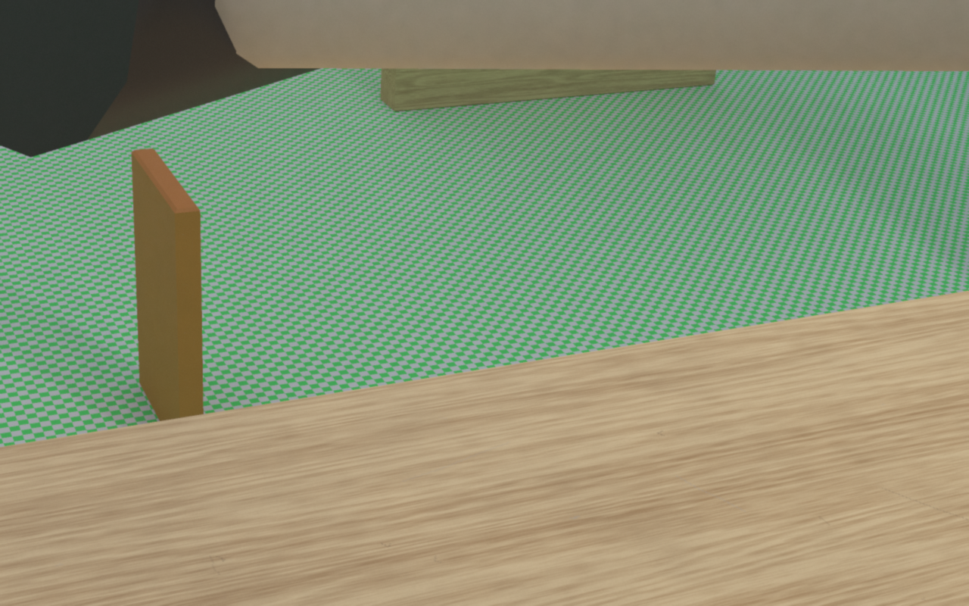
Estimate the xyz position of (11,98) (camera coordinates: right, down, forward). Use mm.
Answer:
(-98, -42, 320)

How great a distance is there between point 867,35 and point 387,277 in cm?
232.5

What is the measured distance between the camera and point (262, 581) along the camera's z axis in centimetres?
50.4

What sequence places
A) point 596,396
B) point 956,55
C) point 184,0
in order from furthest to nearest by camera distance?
point 596,396, point 184,0, point 956,55

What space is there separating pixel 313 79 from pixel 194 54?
326.2 cm

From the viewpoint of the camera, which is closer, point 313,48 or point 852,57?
point 852,57

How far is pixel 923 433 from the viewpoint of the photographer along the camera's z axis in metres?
0.622

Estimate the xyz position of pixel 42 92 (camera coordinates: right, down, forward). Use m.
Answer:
(-0.090, -0.043, 0.314)

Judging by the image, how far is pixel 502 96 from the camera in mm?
3442

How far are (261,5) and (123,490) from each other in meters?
0.288

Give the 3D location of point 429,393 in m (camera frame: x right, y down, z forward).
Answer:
(-0.022, 0.037, 0.626)

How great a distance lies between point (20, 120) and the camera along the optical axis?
321mm

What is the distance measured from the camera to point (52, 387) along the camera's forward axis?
216.0cm

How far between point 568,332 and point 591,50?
2149mm

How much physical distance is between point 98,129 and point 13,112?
2.5 cm

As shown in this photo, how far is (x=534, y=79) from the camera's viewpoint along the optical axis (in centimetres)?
346.0

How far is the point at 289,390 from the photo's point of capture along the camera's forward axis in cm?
219.6

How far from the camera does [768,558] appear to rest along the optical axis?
53.5 centimetres

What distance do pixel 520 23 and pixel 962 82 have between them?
3783 mm

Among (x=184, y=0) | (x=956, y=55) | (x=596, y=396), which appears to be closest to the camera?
(x=956, y=55)

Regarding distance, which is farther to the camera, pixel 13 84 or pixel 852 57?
pixel 13 84

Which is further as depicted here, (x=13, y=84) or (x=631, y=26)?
(x=13, y=84)

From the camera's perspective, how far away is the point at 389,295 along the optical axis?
2.503 m
